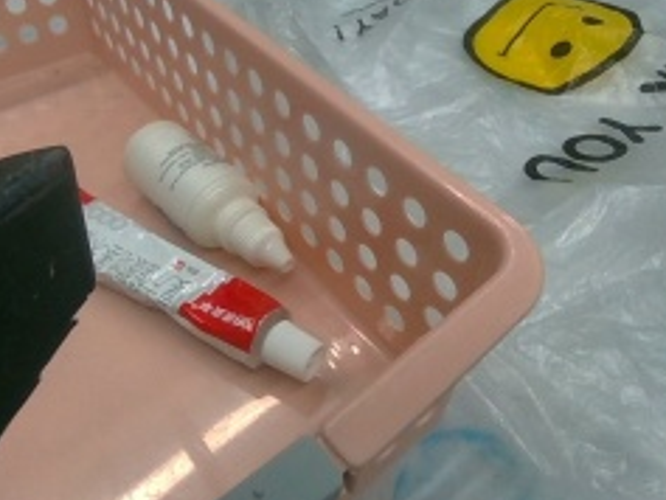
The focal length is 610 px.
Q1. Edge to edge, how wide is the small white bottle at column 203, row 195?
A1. roughly 29 mm

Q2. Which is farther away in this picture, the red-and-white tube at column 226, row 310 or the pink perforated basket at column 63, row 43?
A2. the pink perforated basket

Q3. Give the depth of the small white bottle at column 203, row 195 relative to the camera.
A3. roughly 218 mm

